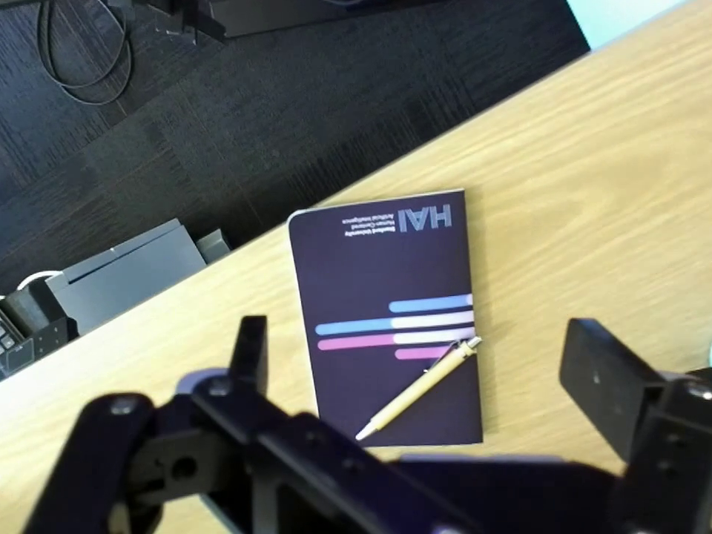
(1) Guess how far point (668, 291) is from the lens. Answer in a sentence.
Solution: The range from the camera to point (668, 291) is 42.8 centimetres.
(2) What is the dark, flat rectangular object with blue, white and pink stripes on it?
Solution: A notebook
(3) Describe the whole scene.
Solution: A dark notebook with colourful stripes lies on a light wooden table, with a pale yellow pen resting on it. The black fingers of a gripper reach in from the bottom and right of the view. Beyond the table edge there is a dark carpeted floor with a cable and some grey and black equipment.
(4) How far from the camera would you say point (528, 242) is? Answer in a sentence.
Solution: The z-distance from the camera to point (528, 242) is 42.7 centimetres.
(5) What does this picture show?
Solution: It shows a robot gripper's view of a dark striped notebook with a pen on top, lying on a light wooden table.
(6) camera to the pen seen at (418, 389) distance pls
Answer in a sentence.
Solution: The pen seen at (418, 389) has a depth from the camera of 45.1 centimetres.
